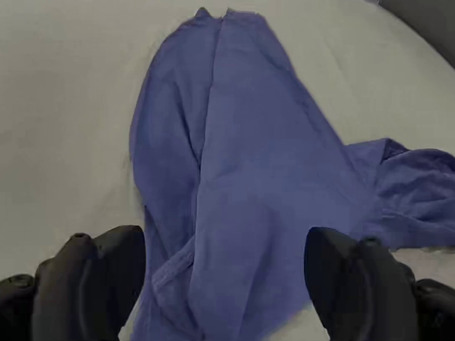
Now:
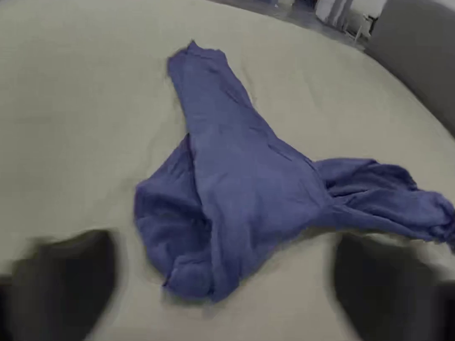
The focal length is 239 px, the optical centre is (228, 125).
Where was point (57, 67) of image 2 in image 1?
[30, 61]
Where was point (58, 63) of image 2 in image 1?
[32, 55]
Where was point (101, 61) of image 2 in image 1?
[80, 44]
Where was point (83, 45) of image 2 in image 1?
[61, 29]
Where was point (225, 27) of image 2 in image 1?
out of view
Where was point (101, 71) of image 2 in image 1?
[79, 56]
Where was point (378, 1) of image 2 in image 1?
out of view
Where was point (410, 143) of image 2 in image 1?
[442, 110]
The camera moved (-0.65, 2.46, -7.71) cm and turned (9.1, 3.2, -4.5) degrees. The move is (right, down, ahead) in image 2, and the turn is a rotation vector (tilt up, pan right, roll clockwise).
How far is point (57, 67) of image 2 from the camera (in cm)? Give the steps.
In image 1: (30, 61)
Lens distortion: too large to triangulate
Depth: about 35.8 cm
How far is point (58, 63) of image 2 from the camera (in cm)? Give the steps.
In image 1: (32, 55)
Lens distortion: too large to triangulate
Depth: about 36.9 cm
